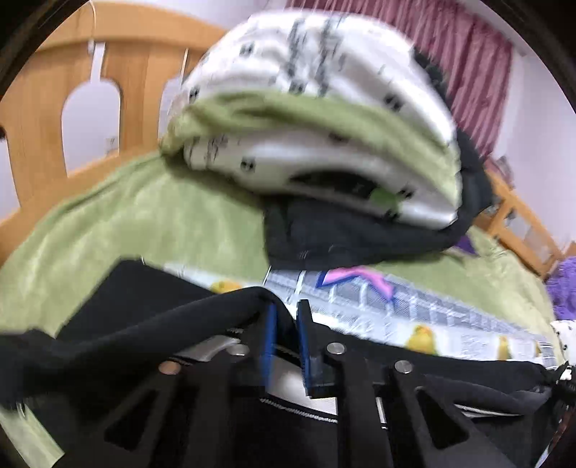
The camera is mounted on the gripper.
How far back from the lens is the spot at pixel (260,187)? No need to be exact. 37 cm
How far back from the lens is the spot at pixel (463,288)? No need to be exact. 35 cm
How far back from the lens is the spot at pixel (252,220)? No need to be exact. 35 cm
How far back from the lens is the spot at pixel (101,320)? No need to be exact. 15 cm
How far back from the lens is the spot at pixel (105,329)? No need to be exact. 15 cm
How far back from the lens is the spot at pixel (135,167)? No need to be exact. 37 cm
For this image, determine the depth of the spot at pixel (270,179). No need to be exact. 34 cm
